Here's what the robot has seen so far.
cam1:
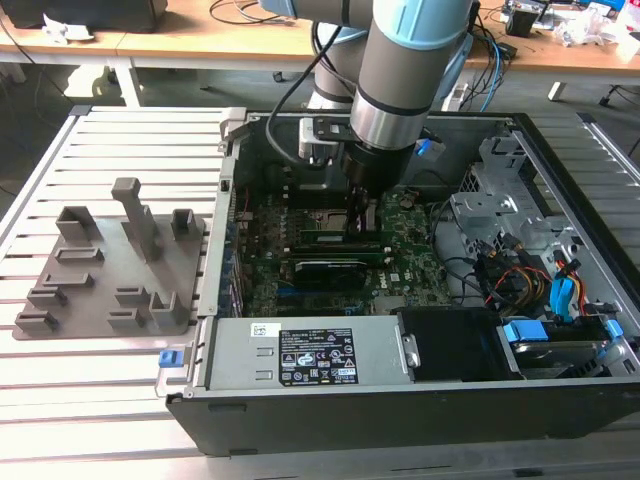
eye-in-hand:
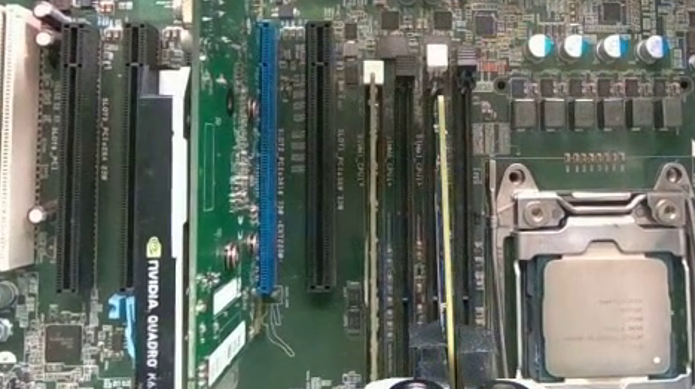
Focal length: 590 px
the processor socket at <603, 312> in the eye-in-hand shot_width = 4.5cm
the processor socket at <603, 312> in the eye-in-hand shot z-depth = 19.8cm
